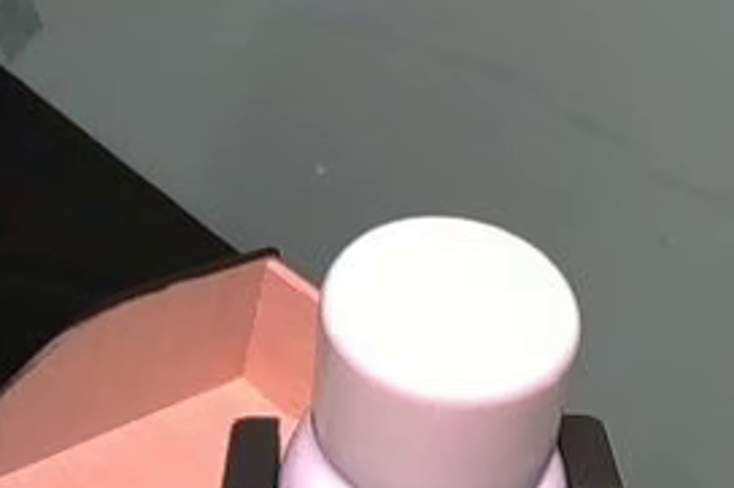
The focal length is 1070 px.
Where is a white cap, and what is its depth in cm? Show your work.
Position in the image: (449, 319)
Edges: (318, 356), (566, 378)
Apparent span = √((566 − 318)² + (378 − 356)²) = 249 px
Physical span ≈ 3.1 cm
Distance = focal length × physical span / apparent span = 1070 × 3.1 / 249 = 13.3 cm
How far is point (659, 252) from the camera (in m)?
0.466
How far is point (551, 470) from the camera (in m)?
0.144
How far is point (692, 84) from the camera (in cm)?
44.4
